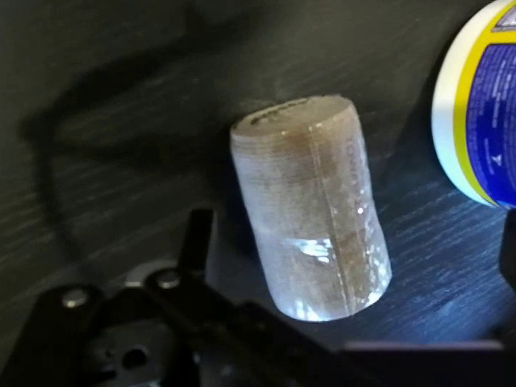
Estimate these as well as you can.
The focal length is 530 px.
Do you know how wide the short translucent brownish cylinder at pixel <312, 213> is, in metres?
0.048
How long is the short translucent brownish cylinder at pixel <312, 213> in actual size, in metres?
0.087
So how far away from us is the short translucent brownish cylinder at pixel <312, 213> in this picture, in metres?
0.191
